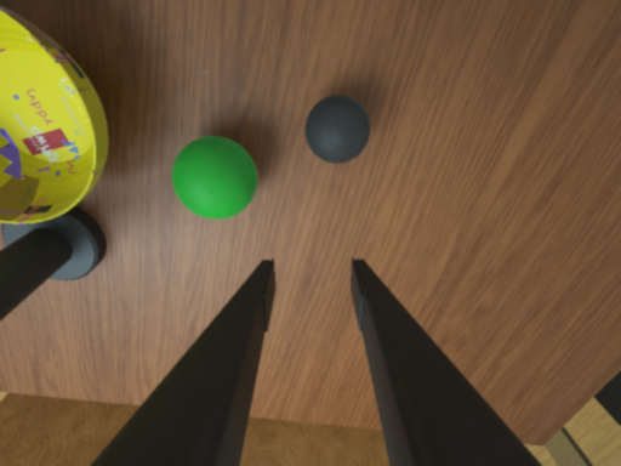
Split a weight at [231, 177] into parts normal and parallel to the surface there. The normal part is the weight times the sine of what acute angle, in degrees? 53°
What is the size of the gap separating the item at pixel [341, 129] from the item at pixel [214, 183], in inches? 2.0 inches
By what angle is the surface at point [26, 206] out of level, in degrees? 74°
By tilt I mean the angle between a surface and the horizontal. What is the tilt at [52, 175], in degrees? 50°
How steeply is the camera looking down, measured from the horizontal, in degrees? 62°
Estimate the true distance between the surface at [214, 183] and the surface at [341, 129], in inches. 4.3 inches
